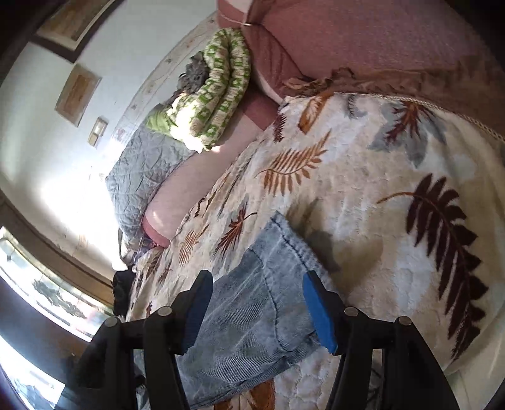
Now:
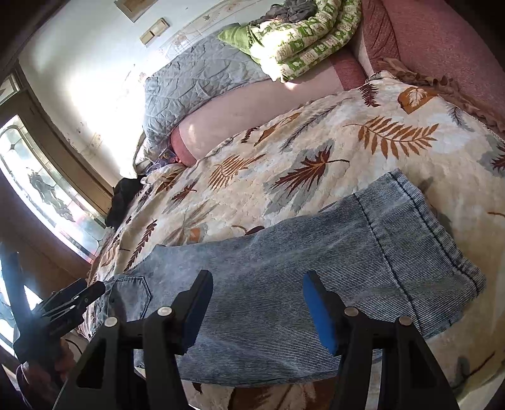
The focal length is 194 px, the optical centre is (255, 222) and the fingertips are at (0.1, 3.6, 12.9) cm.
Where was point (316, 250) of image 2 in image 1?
[231, 299]
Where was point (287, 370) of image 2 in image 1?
[228, 384]
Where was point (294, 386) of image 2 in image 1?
[240, 396]
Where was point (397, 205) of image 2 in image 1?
[277, 245]
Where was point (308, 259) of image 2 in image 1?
[225, 308]
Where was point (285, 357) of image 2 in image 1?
[223, 376]
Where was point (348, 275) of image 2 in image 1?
[246, 313]
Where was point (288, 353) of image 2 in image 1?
[223, 373]
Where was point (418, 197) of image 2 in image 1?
[287, 232]
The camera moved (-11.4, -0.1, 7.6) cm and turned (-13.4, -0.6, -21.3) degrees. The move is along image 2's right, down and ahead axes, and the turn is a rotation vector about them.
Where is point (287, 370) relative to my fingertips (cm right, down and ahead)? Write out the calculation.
Match in image 1: (228, 384)
Lens distortion: too large to triangulate
Depth ≈ 12.3 cm
Right of the camera ≈ 2.6 cm
Down from the camera ≈ 12.1 cm
Offset = (right, down, depth) − fingertips = (2.6, 12.1, 12.3) − (0.1, 3.6, 12.9) = (2.5, 8.5, -0.6) cm
If I closed now, would that point be between the fingertips? no
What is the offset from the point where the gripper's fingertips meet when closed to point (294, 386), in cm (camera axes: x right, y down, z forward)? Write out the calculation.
Match in image 1: (240, 396)
Lens distortion: too large to triangulate
Depth ≈ 12.2 cm
Right of the camera ≈ 3.3 cm
Down from the camera ≈ 14.3 cm
Offset = (right, down, depth) − fingertips = (3.3, 14.3, 12.2) − (0.1, 3.6, 12.9) = (3.2, 10.7, -0.7) cm
If I closed now, would that point be between the fingertips? no
